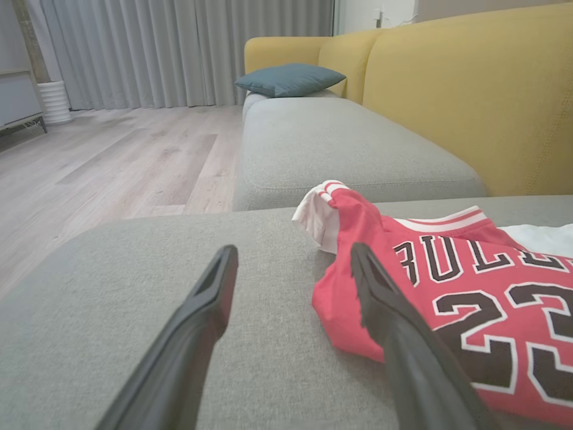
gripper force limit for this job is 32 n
[request] If you measured straight from the spot at (250, 295) to the jersey at (483, 268) with a ruler, what would you get? Give it in cm.
[reply] 19.1 centimeters
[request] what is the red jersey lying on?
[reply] the red jersey is lying on the grey sofa seat.
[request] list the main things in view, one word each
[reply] sofa, jersey, pillow, curtain, floor, gripper
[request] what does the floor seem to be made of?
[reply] light wood planks
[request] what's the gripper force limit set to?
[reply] the gripper force limit is 32 n.
